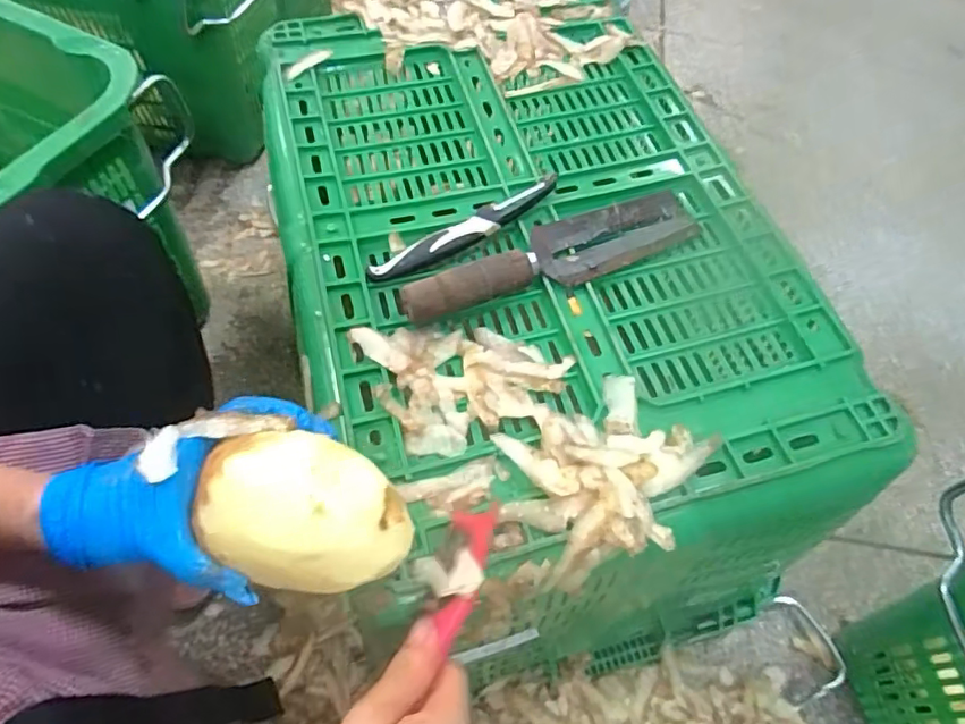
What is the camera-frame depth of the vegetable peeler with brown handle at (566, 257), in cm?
50.3
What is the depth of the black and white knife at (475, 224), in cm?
51.5
